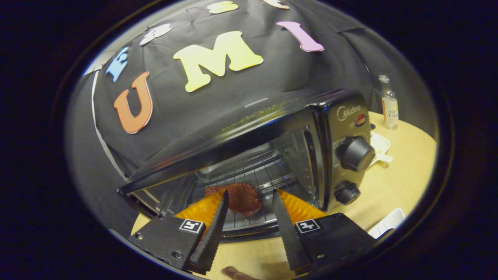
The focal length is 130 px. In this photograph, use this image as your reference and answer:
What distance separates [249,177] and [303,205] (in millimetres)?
192

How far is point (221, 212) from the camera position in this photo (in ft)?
0.328

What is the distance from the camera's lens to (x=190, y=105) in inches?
17.77

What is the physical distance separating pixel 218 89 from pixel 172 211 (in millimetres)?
486

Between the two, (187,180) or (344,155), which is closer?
(344,155)

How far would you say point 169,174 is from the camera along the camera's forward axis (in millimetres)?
80

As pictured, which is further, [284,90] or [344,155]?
[284,90]

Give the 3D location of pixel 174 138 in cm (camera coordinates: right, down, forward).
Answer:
(-34.2, -1.7, 47.7)

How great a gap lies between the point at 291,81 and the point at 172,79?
53.1 cm

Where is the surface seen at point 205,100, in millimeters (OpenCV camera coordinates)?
(-187, -189, 454)

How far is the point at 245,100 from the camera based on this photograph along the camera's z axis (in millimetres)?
467

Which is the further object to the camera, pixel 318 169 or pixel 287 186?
pixel 287 186

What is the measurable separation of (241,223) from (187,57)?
704 millimetres

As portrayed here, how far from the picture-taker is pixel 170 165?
0.077 meters

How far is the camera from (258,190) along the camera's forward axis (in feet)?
0.764

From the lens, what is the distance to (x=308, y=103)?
7.2 centimetres

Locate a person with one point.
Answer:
[235,273]

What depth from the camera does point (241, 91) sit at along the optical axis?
1.498ft
